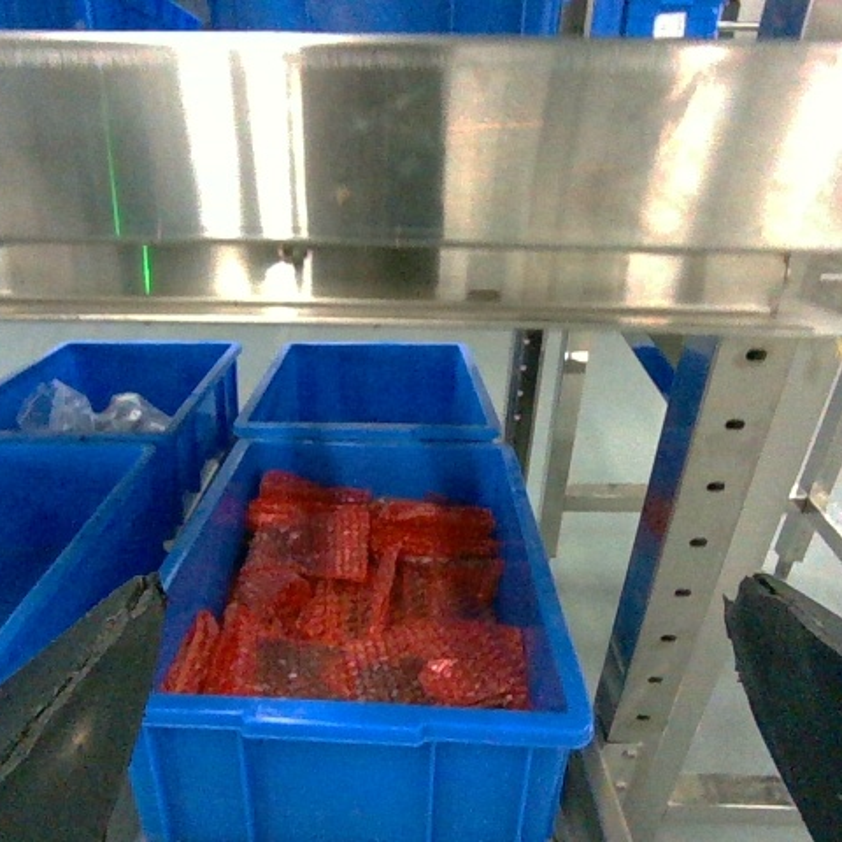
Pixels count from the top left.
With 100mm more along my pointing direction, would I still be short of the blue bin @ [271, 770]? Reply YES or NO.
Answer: YES
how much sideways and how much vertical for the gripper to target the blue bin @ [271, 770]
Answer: 86mm left, 377mm down
